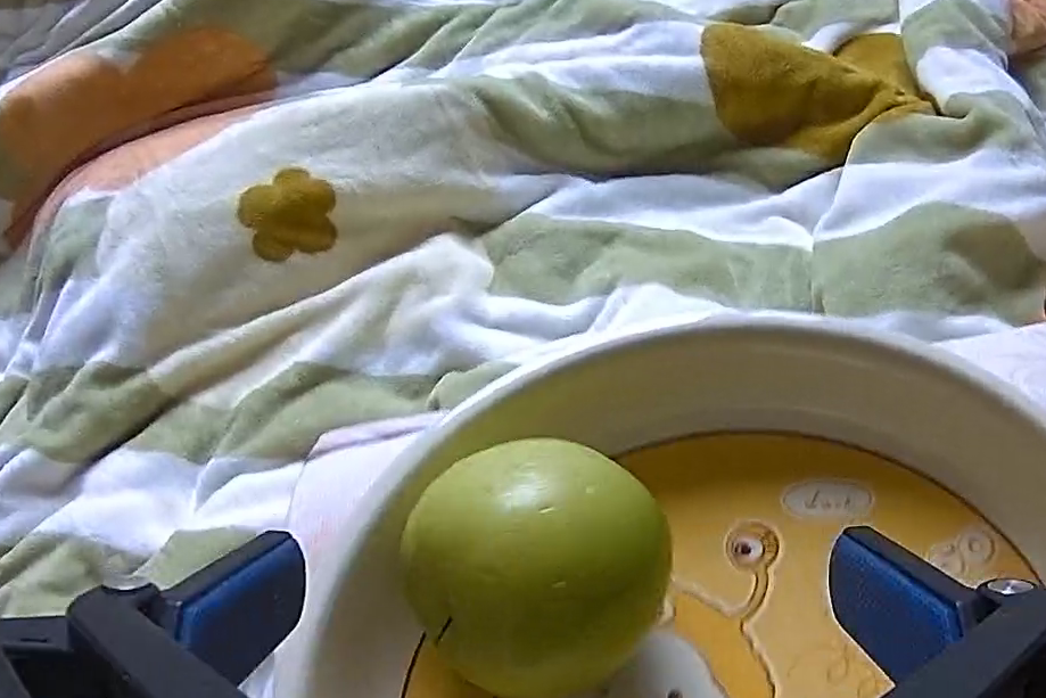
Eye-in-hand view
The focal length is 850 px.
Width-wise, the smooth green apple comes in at 2.0 inches.
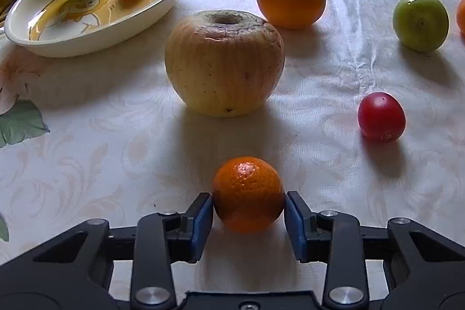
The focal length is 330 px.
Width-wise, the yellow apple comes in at 2.7 inches.
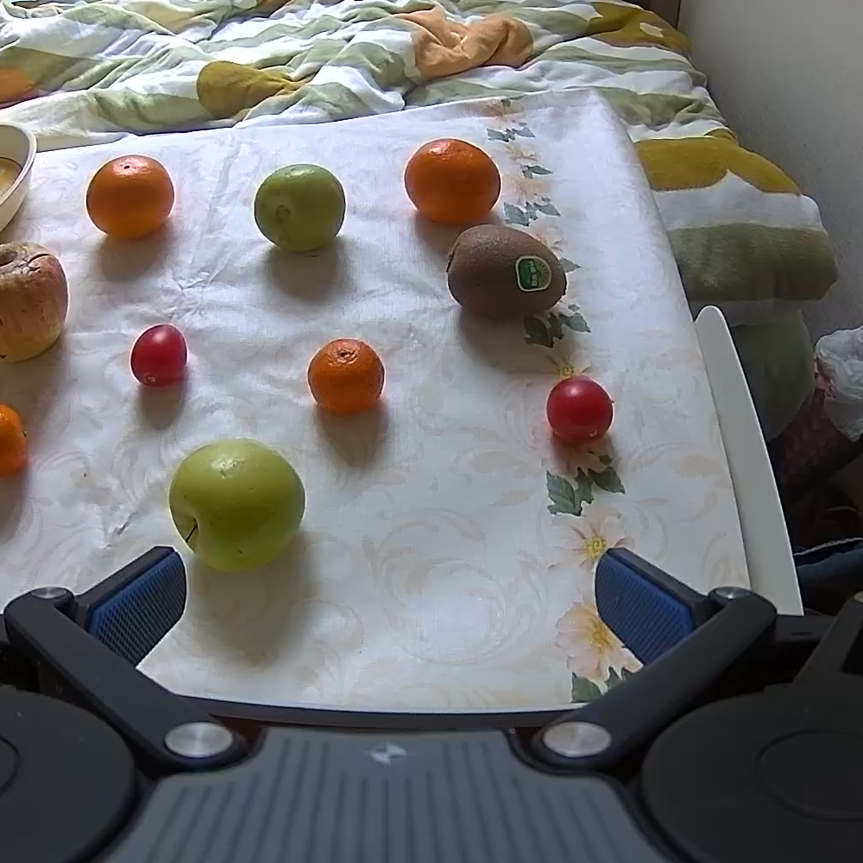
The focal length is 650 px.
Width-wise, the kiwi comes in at 2.4 inches.
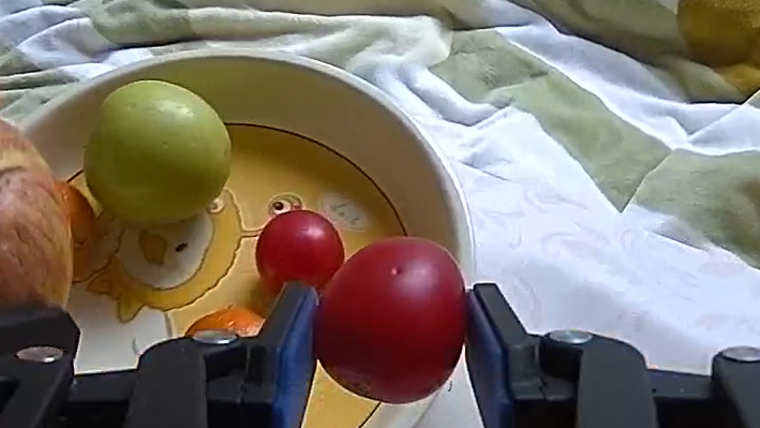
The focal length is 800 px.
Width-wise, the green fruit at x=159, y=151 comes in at 2.1 inches.
